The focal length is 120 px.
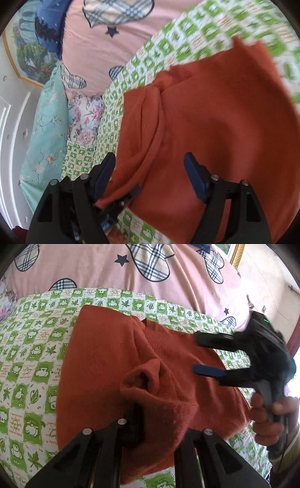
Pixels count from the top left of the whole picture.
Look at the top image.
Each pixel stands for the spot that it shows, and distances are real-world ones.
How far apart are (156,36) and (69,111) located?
74.2 cm

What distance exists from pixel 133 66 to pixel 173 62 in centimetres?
17.9

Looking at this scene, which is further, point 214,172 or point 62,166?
point 62,166

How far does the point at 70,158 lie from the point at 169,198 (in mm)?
708

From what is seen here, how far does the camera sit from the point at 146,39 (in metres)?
0.282

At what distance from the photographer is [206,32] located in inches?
5.97

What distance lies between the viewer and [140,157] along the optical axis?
0.615ft

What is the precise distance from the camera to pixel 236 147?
99 mm

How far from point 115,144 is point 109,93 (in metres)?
0.264

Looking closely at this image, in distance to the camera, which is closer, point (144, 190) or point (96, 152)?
point (144, 190)

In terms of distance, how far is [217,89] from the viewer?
133mm

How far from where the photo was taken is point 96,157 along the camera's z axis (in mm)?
577

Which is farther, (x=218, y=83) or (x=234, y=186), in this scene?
(x=218, y=83)

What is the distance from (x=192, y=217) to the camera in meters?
0.107

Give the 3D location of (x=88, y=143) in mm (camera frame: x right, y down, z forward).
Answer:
(-395, 133, 673)

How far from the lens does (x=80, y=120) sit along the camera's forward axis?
2.205 feet

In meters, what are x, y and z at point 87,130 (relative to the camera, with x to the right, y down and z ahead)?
(-0.396, 0.042, 0.668)
